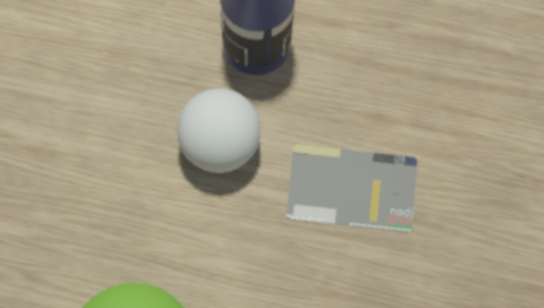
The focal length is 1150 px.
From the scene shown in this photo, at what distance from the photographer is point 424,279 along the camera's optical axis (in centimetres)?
77.9

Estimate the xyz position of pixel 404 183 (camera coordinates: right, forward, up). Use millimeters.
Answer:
(91, 799, -21)

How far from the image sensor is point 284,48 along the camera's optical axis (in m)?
0.80

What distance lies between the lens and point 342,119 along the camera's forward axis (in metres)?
0.81

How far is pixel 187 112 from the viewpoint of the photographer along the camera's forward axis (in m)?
0.76

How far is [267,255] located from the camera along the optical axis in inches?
30.77

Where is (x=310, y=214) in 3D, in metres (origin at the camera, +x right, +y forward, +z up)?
(0.026, 0.791, -0.042)

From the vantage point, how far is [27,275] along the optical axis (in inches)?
30.46

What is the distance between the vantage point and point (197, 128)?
754 millimetres

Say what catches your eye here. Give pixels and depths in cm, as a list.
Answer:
- card (352, 188): 79.7 cm
- ball (218, 130): 75.1 cm
- bottle (257, 8): 73.2 cm

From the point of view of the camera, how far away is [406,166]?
803 millimetres
